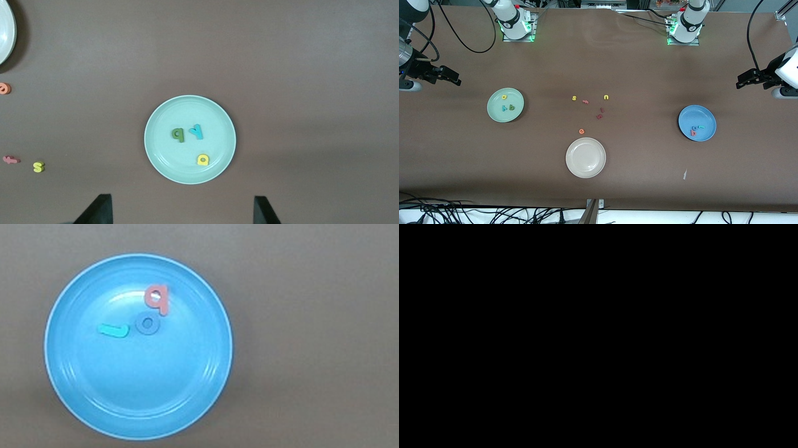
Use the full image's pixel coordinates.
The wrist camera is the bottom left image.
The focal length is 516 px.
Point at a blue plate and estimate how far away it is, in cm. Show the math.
Pixel: (118, 395)
Opposite edges: (71, 280), (204, 413)
Span in pixels = sqrt((204 - 71)^2 + (413 - 280)^2) = 188 px
Physical span: about 19.9 cm
Distance = focal length * physical span / span in pixels = 516 * 19.9 / 188 = 54.6 cm
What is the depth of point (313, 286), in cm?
55.8
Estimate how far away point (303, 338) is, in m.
0.567
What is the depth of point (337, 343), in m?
0.568
